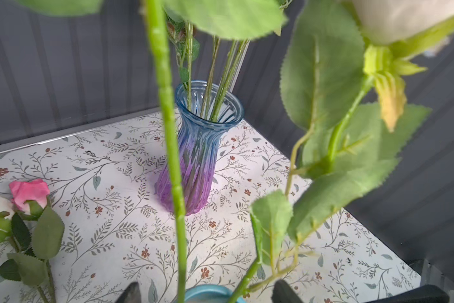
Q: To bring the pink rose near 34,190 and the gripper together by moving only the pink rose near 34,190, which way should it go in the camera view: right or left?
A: Right.
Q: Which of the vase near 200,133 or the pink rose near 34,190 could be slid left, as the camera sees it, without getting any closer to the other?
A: The pink rose.
